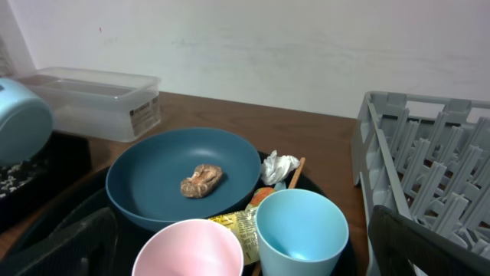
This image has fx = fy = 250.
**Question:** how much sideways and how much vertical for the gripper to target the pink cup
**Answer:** Left 4.2 centimeters, then down 10.4 centimeters.

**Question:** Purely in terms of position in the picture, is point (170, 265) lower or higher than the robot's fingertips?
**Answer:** Lower.

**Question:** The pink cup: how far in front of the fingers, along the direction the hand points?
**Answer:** 8.1 centimeters.

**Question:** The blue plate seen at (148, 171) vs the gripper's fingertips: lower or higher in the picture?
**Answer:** Higher.

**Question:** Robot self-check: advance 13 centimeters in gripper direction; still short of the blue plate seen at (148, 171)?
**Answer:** Yep.

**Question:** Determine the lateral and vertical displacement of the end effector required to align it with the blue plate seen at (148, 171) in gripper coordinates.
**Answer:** Left 14.5 centimeters, then down 13.4 centimeters.

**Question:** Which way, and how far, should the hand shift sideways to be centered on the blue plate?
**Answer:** Left 14.5 centimeters.

